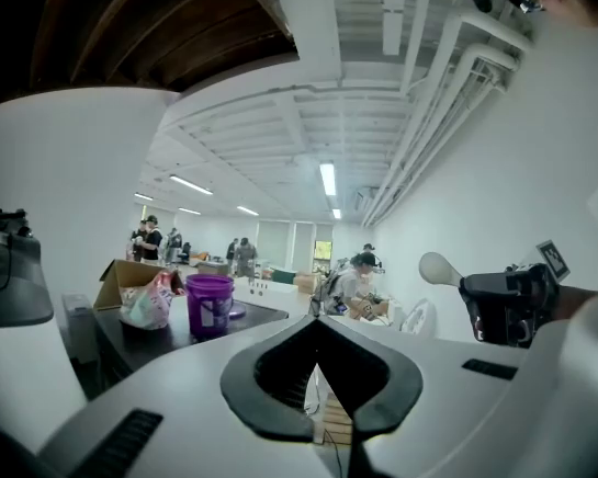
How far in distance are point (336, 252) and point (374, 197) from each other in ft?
7.28

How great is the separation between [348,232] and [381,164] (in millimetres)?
2782

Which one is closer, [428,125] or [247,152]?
[428,125]

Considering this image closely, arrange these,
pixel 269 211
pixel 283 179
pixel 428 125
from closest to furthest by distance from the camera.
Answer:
pixel 428 125 < pixel 283 179 < pixel 269 211

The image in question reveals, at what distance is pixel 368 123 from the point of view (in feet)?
5.08

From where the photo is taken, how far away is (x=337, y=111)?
1469 mm

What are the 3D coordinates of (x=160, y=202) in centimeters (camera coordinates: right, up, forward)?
(-407.5, 104.0, 410.9)

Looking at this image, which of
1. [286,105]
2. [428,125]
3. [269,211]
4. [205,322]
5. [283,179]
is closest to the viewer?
[205,322]

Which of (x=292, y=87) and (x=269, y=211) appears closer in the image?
(x=292, y=87)

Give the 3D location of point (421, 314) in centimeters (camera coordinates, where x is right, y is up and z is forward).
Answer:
(131.5, -83.5, 144.6)

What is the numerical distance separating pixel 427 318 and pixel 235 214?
16.852 feet

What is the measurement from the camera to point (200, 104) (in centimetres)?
122.7

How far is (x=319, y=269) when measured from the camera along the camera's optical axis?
16.438ft

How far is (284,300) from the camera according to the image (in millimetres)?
3128

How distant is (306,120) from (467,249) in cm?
209.2

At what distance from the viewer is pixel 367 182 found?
3.08 meters

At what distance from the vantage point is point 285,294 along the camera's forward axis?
3141 millimetres

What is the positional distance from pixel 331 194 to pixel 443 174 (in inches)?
77.25

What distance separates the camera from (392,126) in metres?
1.49

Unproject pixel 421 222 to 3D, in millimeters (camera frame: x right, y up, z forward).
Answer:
(1676, 227, 1922)

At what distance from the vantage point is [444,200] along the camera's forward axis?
1361mm

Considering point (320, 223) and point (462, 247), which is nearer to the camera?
point (462, 247)

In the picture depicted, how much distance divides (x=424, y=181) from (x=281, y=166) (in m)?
2.37
